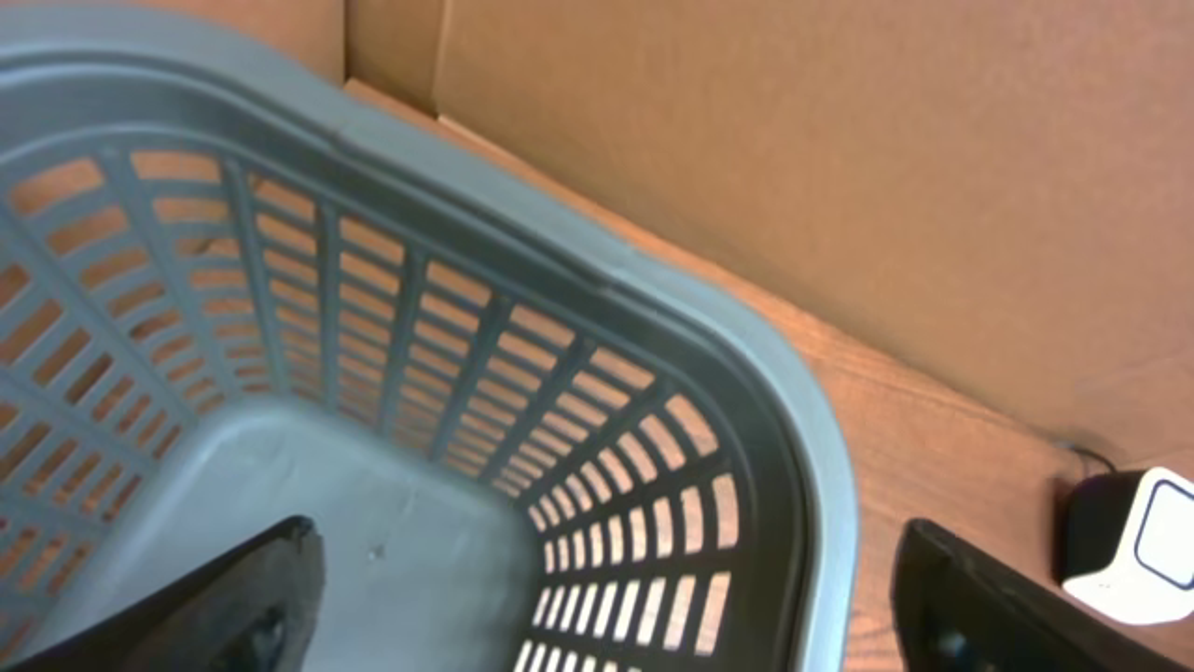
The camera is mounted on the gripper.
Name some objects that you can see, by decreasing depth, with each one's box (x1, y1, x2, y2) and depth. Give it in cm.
1. brown cardboard box: [347, 0, 446, 110], 54.3 cm
2. white and black device: [1062, 467, 1194, 625], 52.8 cm
3. brown cardboard box: [431, 0, 1194, 461], 45.6 cm
4. gray plastic basket: [0, 7, 858, 672], 27.8 cm

